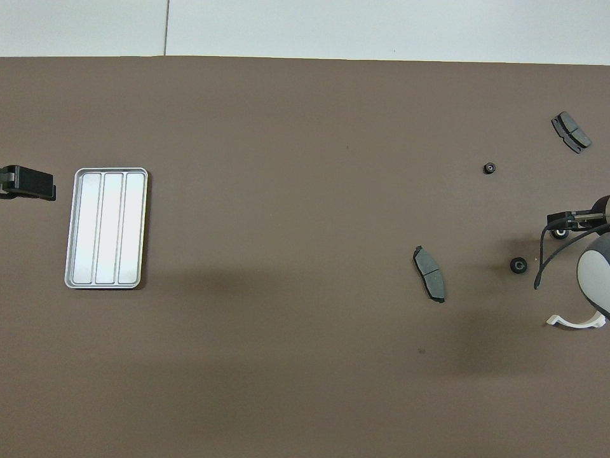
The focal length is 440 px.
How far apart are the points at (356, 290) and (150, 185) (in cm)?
46.8
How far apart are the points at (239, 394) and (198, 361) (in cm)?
10.2
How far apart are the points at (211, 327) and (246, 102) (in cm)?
46.7
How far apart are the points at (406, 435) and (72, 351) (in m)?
0.658
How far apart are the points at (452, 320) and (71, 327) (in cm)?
74.1
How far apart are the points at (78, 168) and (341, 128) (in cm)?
54.6
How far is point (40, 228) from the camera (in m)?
0.870
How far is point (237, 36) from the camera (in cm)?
93.7
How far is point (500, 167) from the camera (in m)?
0.897
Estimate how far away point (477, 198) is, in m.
0.891
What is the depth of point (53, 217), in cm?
87.6
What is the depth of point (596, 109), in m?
0.924
